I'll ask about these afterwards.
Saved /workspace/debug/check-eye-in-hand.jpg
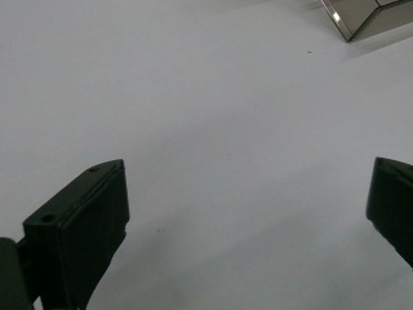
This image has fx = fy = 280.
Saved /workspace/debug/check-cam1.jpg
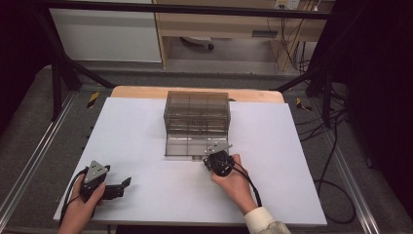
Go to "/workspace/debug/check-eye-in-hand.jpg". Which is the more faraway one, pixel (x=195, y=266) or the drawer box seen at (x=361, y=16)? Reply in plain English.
That's the drawer box seen at (x=361, y=16).
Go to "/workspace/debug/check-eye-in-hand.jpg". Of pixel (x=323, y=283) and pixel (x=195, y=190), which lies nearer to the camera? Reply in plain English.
Closer: pixel (x=323, y=283)
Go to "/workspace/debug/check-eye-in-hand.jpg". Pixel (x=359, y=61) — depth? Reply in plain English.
Somewhere near 18.3 centimeters.
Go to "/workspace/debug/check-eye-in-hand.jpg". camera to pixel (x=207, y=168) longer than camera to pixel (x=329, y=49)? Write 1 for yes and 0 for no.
0
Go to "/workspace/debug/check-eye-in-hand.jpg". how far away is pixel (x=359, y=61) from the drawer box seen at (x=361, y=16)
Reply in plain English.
The distance is about 3.1 centimeters.
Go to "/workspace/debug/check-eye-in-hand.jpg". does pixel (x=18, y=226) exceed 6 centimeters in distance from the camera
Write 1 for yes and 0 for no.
1
